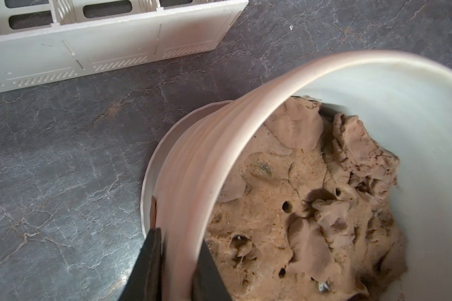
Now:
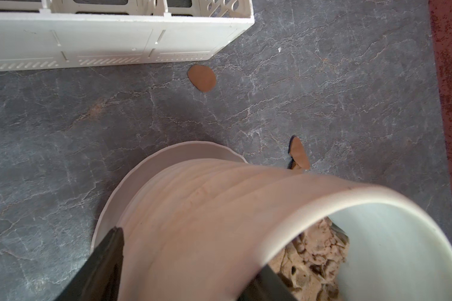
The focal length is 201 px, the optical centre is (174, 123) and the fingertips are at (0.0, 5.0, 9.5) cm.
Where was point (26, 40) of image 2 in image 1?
[46, 54]
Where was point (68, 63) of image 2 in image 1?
[85, 71]
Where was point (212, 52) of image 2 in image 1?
[215, 40]
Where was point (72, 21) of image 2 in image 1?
[77, 30]
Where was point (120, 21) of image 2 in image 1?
[118, 22]
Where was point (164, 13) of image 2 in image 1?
[157, 8]
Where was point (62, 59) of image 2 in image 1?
[79, 68]
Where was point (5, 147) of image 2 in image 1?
[41, 149]
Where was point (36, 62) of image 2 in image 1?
[59, 73]
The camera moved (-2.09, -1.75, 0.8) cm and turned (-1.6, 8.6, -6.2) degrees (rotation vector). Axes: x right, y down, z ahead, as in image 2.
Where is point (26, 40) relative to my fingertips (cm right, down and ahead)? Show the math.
Match in image 1: (46, 54)
Lens distortion: small
Corrected for the turn = (46, 54) rotated by (1.6, -8.6, 6.2) degrees = (7, 22)
Parallax in x = 7 - 26 = -19 px
Pixels from centre = 7 - 174 = -167 px
Depth = (focal length · move right - pixels from centre · move ahead) / parallax = (201 · (-2.09) - (-167) · 0.8) / (-19) = (-420.09 - (-133.6)) / (-19) = -286.49 / (-19) = 15.1 cm
Right of the camera ≈ -11.2 cm
Down from the camera ≈ -5.8 cm
Offset = (right, down, depth) - fingertips = (-11.2, -5.8, 15.1) - (0.0, 5.0, 9.5) = (-11.2, -10.8, 5.6) cm
Between the fingers? no
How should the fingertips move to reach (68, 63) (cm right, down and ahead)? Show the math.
Match in image 1: (85, 71)
Lens distortion: small
Corrected for the turn = (85, 71) rotated by (1.6, -8.6, 6.2) degrees = (52, 49)
Parallax in x = 52 - 68 = -16 px
Pixels from centre = 52 - 174 = -122 px
Depth = (focal length · move right - pixels from centre · move ahead) / parallax = (201 · (-2.09) - (-122) · 0.8) / (-16) = (-420.09 - (-97.6)) / (-16) = -322.49 / (-16) = 20.2 cm
Right of the camera ≈ -10.8 cm
Down from the camera ≈ -5.7 cm
Offset = (right, down, depth) - fingertips = (-10.8, -5.7, 20.2) - (0.0, 5.0, 9.5) = (-10.8, -10.7, 10.7) cm
Between the fingers? no
